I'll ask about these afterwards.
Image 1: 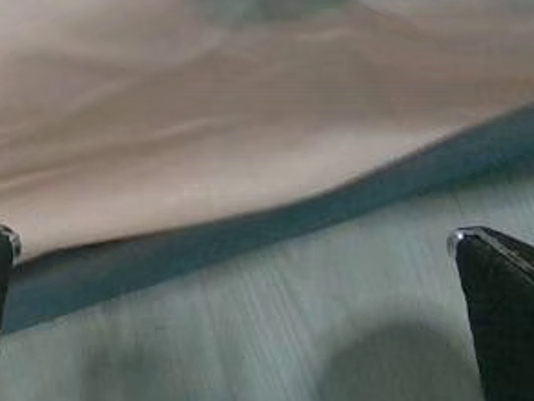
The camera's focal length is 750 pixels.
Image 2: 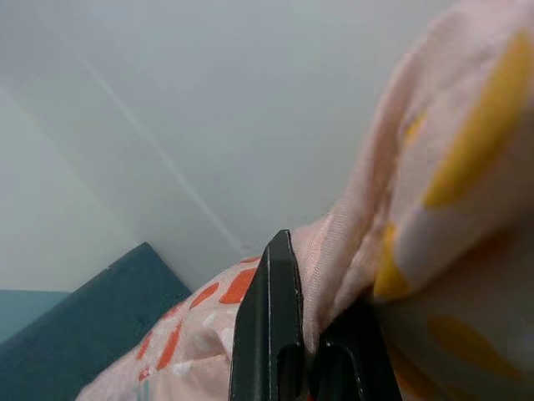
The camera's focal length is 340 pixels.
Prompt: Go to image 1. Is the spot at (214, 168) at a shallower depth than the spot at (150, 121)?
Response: Nope

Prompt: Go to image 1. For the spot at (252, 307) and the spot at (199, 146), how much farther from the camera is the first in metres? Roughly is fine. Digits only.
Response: 0.32

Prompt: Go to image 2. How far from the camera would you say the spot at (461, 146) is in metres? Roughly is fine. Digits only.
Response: 0.06

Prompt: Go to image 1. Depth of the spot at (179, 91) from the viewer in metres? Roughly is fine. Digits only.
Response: 0.22

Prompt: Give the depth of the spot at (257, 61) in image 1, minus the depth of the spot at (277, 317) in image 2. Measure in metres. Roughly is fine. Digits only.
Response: 0.14

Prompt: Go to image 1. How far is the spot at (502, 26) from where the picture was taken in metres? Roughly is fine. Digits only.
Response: 0.22

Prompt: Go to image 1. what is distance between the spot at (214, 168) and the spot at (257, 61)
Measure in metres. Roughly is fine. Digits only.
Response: 0.07

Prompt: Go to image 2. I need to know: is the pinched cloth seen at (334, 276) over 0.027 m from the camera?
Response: Yep

